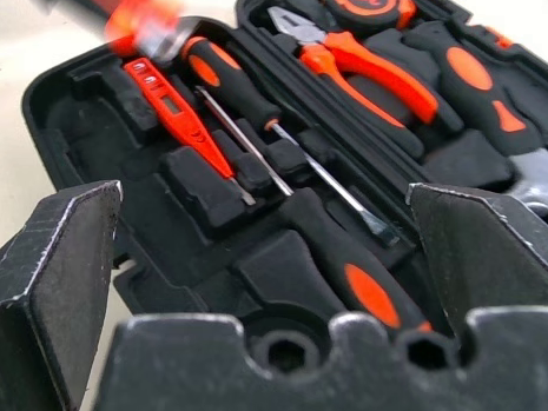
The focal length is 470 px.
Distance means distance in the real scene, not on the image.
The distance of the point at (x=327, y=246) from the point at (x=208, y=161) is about 7.7cm.
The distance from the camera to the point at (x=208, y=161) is 24.5cm.
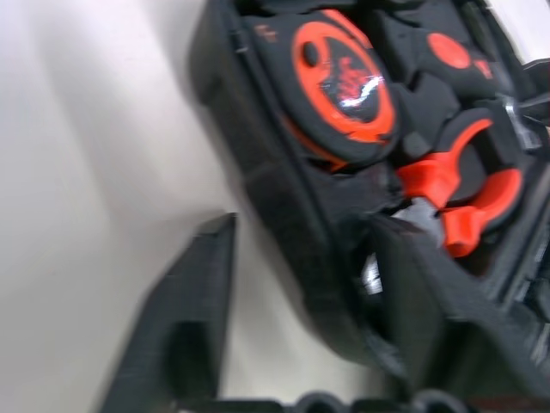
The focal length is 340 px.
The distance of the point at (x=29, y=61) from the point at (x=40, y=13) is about 1.6cm.
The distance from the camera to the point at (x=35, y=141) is 8.6cm.
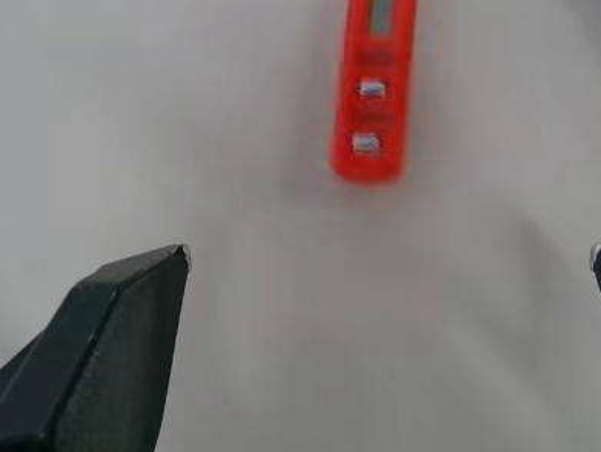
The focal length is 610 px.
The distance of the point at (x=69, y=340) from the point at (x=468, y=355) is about 9.3cm.
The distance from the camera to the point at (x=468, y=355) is 13.4cm.
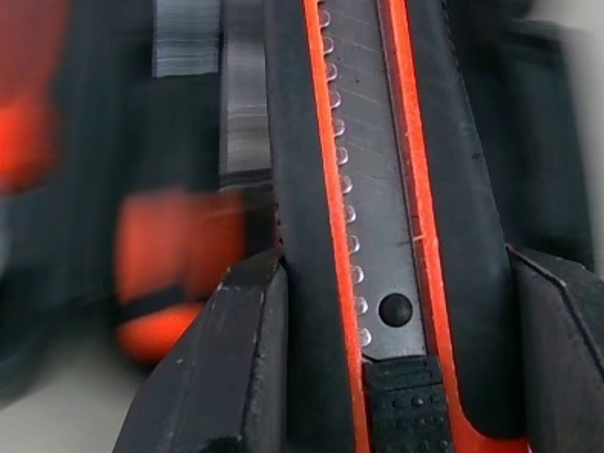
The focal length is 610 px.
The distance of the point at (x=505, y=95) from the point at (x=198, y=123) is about 10.0cm.
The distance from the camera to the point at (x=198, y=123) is 18.9cm.
